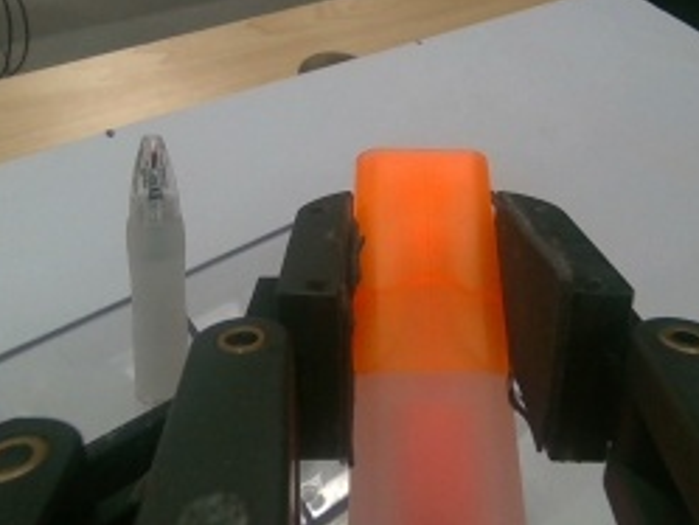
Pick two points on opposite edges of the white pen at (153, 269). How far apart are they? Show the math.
Actual size ≈ 1.0 cm
Edges: (131, 271), (184, 268)
Size in the image = √((184 − 131)² + (271 − 268)²) = 53 px
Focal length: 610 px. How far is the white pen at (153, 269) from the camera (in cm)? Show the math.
Distance = focal length × actual size / size in the image = 610 × 1.0 / 53 = 11.5 cm
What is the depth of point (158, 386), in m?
0.123
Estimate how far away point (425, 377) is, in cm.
7.9
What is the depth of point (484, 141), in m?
0.338
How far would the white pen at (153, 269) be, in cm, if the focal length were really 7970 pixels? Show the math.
Distance = focal length × actual size / size in the image = 7970 × 1.0 / 53 = 150.4 cm
